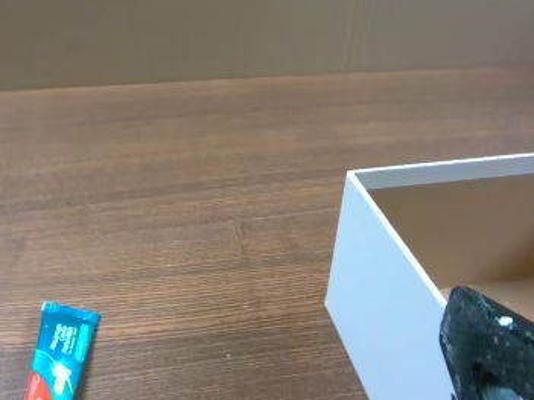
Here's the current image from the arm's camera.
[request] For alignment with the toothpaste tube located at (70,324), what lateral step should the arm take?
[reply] left by 0.080 metres
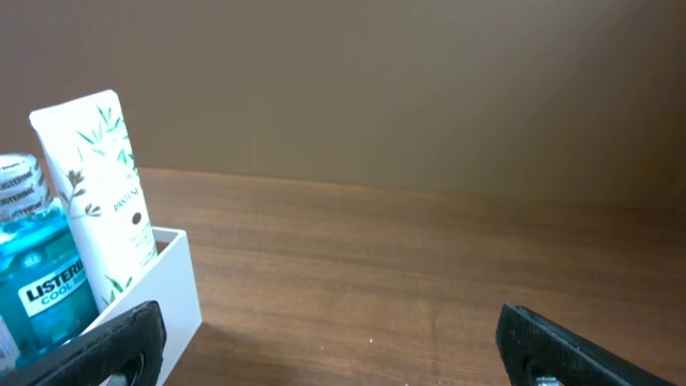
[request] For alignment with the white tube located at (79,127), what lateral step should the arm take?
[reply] left by 0.156 metres
